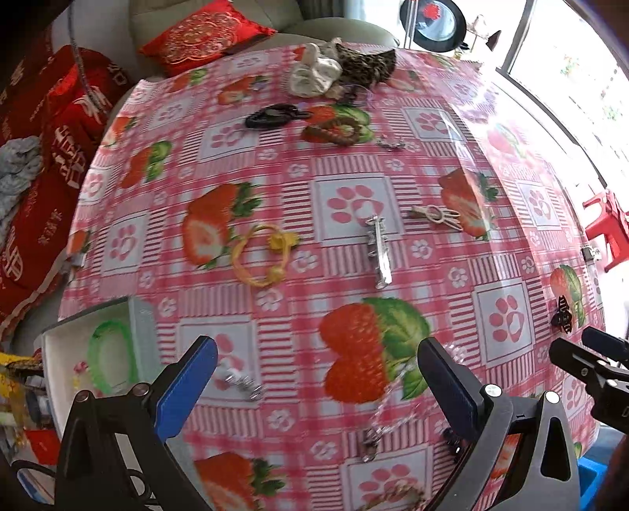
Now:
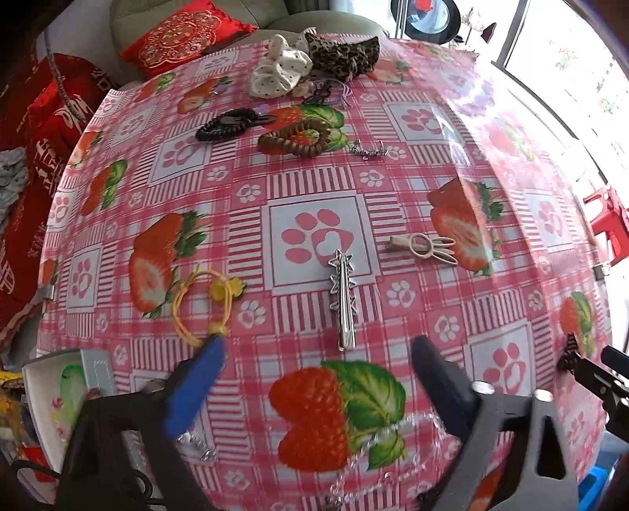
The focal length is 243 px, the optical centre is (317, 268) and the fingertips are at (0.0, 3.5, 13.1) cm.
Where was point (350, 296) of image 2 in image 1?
[384, 247]
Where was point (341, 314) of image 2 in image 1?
[378, 260]
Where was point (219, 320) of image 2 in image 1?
[277, 265]
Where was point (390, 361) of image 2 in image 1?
[416, 299]
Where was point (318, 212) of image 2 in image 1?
[355, 187]
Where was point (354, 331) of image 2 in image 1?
[389, 272]
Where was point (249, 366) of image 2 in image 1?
[301, 304]
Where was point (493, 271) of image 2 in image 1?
[491, 238]
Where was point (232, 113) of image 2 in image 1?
[276, 107]
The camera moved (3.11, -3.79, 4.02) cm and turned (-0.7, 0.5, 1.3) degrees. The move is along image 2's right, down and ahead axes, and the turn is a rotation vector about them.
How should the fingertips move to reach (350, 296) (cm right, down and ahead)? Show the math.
Match in image 1: (384, 247)
Lens distortion: small
With the camera's turn undone = (384, 247) rotated by (0.7, -0.5, -1.3) degrees = (381, 243)
Parallax in y = 243 − 296 = -53 px
Pixels from centre = 243 − 268 = -25 px
Depth = (focal length × move down − pixels from centre × move ahead) ÷ parallax = (243 × (-3.79) − (-25) × 4.02) ÷ (-53) = (-920.97 − (-100.5)) ÷ (-53) = -820.47 ÷ (-53) = 15.5 cm
Right of the camera = (x − centre x) × depth ÷ focal length = (350 − 317) × 15.5 ÷ 243 = 2.1 cm
Down from the camera = (y − centre y) × depth ÷ focal length = (296 − 268) × 15.5 ÷ 243 = 1.8 cm
Offset = (right, down, depth) − fingertips = (2.1, 1.8, 15.5) − (0.0, 3.5, 13.1) = (2.1, -1.7, 2.4) cm
Is that point where the fingertips would close? no
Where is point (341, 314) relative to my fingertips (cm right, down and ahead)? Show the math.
Match in image 1: (378, 260)
Lens distortion: small
With the camera's turn undone = (378, 260) rotated by (0.7, -0.5, -1.3) degrees = (376, 256)
Parallax in y = 256 − 314 = -58 px
Pixels from centre = 256 − 268 = -12 px
Depth = (focal length × move down − pixels from centre × move ahead) ÷ parallax = (243 × (-3.79) − (-12) × 4.02) ÷ (-58) = (-920.97 − (-48.24)) ÷ (-58) = -872.73 ÷ (-58) = 15.0 cm
Right of the camera = (x − centre x) × depth ÷ focal length = (341 − 317) × 15.0 ÷ 243 = 1.5 cm
Down from the camera = (y − centre y) × depth ÷ focal length = (314 − 268) × 15.0 ÷ 243 = 2.8 cm
Offset = (right, down, depth) − fingertips = (1.5, 2.8, 15.0) − (0.0, 3.5, 13.1) = (1.5, -0.7, 1.9) cm
Is that point where the fingertips would close? no
